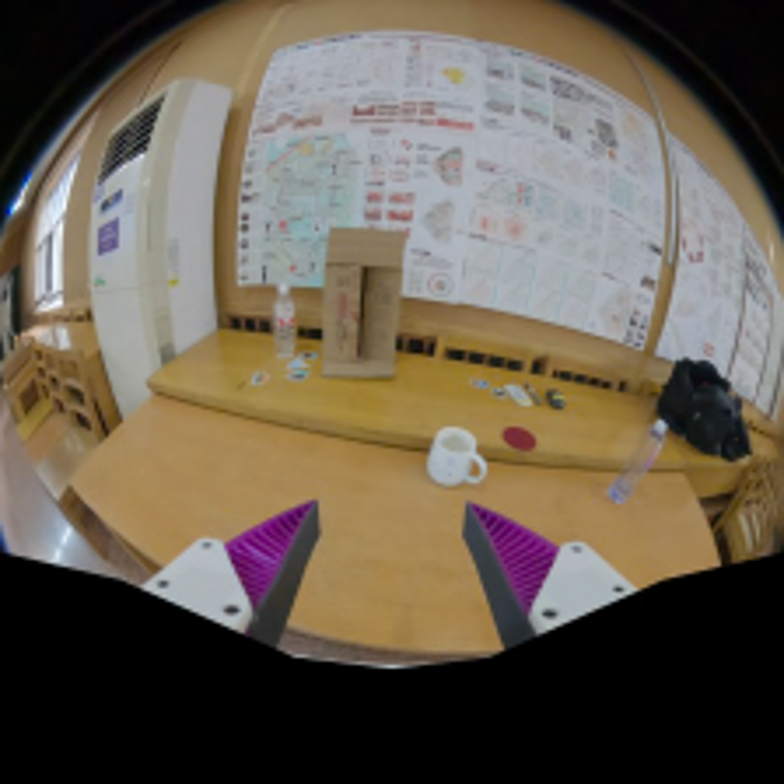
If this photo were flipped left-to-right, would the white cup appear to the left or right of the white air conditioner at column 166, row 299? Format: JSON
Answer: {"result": "left"}
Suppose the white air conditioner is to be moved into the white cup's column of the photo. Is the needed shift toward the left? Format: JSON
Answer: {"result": "no"}
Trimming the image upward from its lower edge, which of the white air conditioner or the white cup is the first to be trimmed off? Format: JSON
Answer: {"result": "the white cup"}
